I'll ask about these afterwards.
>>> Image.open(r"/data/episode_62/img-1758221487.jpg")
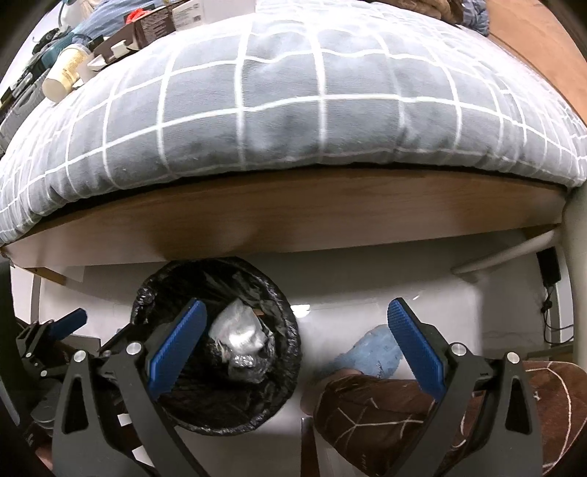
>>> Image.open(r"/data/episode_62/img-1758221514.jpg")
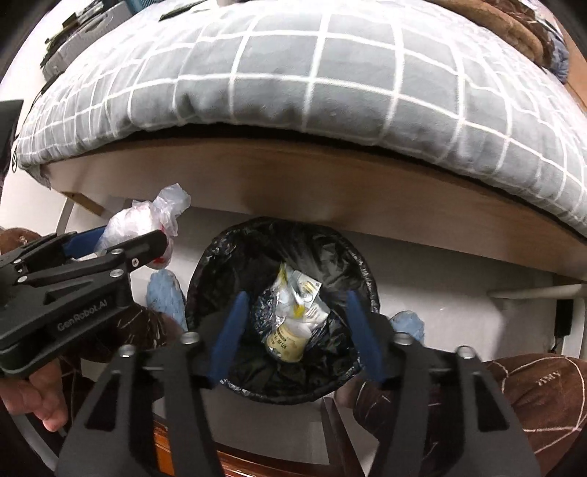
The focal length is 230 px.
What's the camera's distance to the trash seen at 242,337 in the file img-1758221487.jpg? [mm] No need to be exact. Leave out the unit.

397

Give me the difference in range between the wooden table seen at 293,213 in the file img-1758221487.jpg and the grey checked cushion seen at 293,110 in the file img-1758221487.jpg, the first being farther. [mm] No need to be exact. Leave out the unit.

113

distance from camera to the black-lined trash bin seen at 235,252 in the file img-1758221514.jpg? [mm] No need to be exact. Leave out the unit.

350

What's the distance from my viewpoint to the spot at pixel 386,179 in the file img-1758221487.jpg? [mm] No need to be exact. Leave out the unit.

178

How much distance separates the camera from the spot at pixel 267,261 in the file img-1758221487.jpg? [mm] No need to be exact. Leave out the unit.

587

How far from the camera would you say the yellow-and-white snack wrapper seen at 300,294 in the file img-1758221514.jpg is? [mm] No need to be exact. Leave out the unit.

489

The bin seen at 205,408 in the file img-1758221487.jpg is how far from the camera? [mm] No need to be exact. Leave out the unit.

274

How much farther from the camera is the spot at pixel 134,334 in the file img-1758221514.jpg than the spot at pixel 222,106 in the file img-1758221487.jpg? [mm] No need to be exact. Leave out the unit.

169

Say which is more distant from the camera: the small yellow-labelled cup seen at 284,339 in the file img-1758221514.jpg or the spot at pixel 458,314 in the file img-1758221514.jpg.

spot at pixel 458,314 in the file img-1758221514.jpg

